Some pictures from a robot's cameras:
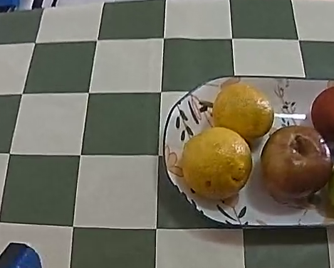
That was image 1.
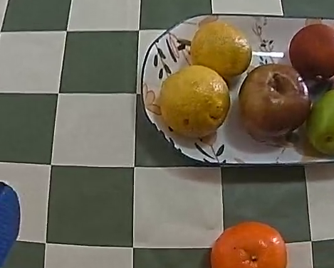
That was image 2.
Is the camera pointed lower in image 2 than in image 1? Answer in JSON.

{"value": "yes"}

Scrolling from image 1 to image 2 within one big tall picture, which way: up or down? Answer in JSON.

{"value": "down"}

